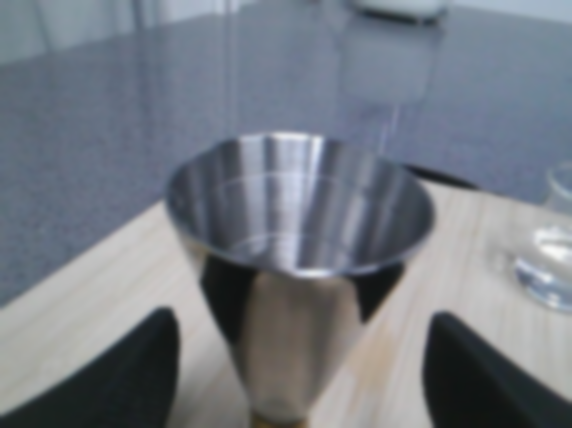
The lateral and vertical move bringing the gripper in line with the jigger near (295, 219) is 2 mm to the left and 33 mm up.
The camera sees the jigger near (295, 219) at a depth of 105 mm.
